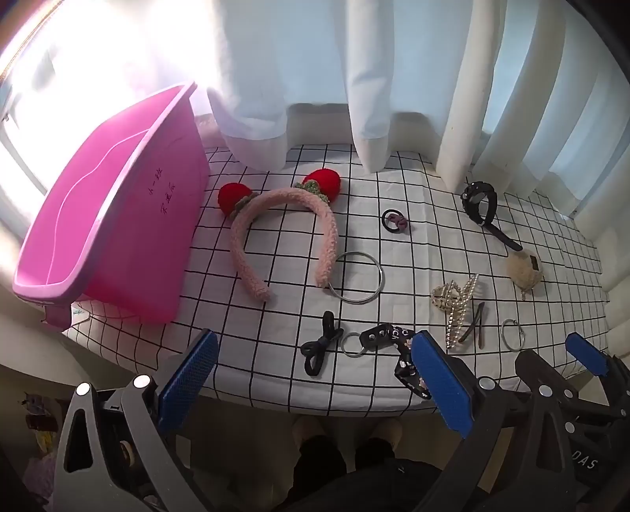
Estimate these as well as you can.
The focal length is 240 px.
Find the checked tablecloth. Give the pixel, then the depth in cm.
394,252, 32.5 cm
Find the pink fuzzy headband. Give the pixel, then the depth in cm.
238,244, 31.2 cm
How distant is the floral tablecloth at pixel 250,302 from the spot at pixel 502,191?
no floral tablecloth visible
Compute the depth of the black watch in camera coordinates.
around 36.1 cm
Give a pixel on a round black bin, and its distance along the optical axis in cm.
no round black bin visible
